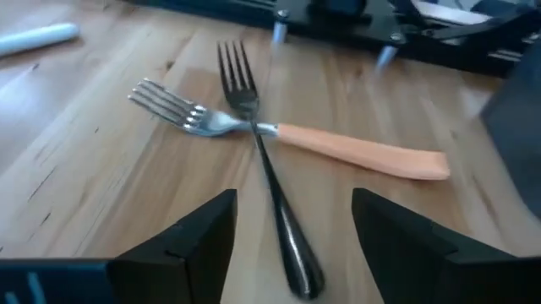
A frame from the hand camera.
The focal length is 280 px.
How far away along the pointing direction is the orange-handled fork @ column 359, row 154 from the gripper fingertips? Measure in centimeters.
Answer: Approx. 6.2 cm
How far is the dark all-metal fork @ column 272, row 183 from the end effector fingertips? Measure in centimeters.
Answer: Approx. 4.2 cm
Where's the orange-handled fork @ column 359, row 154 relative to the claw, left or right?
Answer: Right
